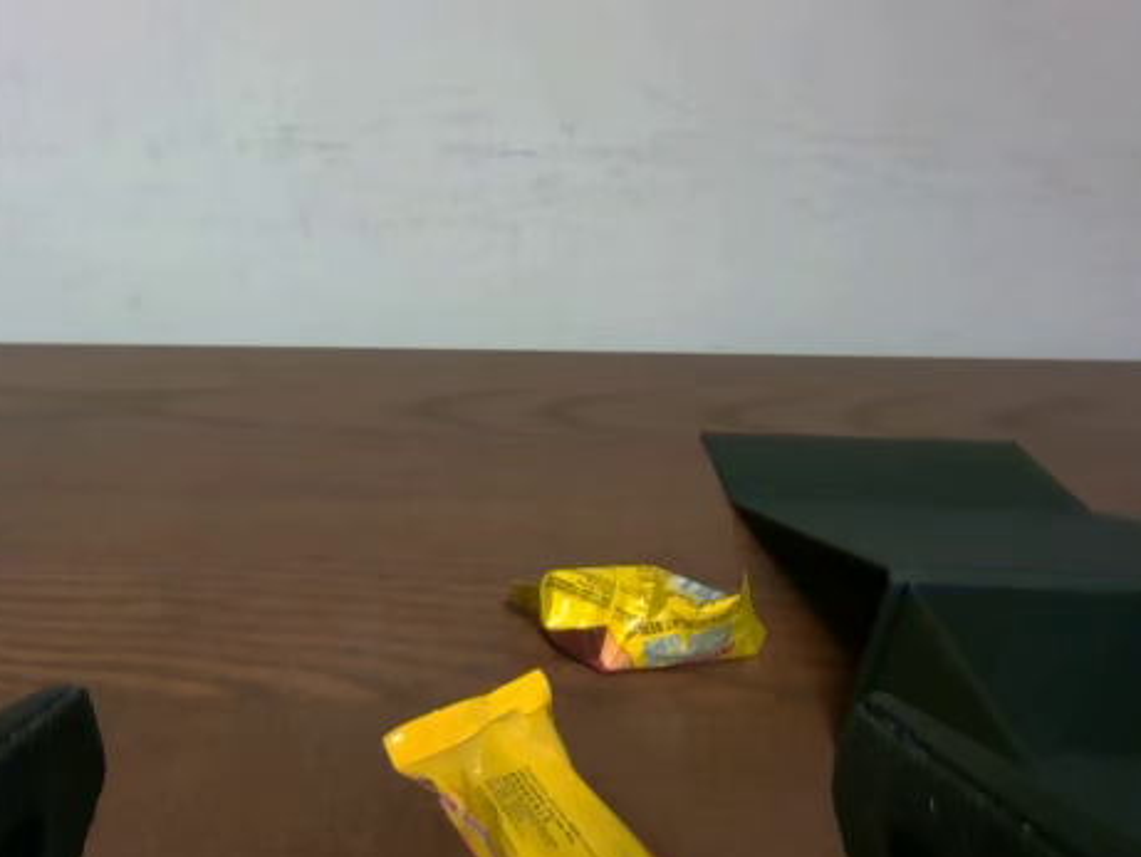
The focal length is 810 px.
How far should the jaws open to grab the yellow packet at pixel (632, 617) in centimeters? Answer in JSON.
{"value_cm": 4.3}
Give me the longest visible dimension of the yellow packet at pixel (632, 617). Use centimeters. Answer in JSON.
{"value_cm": 9.0}
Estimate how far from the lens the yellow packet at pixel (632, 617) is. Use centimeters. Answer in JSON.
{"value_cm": 33.0}
